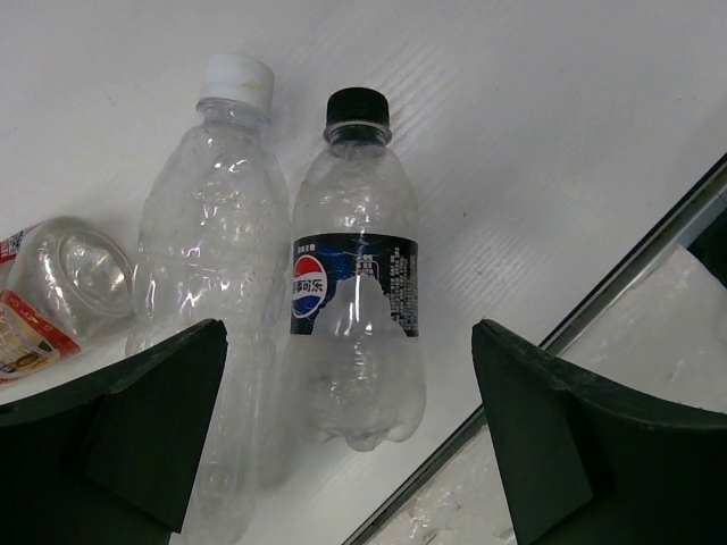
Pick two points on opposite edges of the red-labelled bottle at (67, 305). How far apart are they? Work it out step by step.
True size ≈ 6.4 cm
Edges: (67, 217), (67, 357)
Size in the image = 357 − 217 = 140 px
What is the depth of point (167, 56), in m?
0.23
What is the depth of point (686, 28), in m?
0.24
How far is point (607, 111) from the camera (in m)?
0.24
